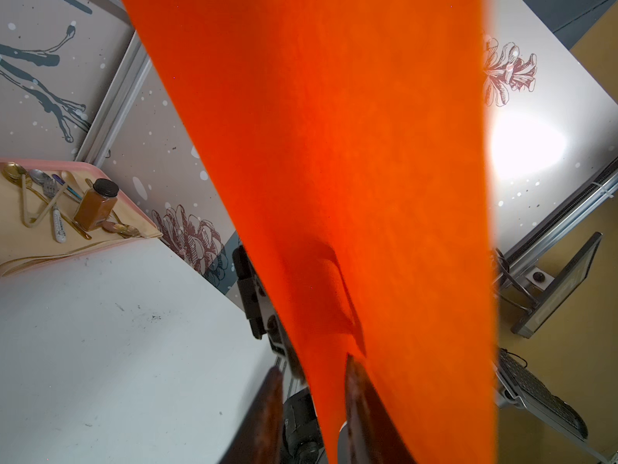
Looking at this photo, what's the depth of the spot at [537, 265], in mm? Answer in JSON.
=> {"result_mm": 663}
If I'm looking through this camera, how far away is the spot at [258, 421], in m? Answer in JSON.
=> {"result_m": 0.069}
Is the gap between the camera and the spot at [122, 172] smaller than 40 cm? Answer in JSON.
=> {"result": false}
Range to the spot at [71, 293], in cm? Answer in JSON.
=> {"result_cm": 47.3}
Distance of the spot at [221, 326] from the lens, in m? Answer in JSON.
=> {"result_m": 0.649}
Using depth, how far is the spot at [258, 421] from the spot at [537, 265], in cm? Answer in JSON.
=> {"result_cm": 84.9}
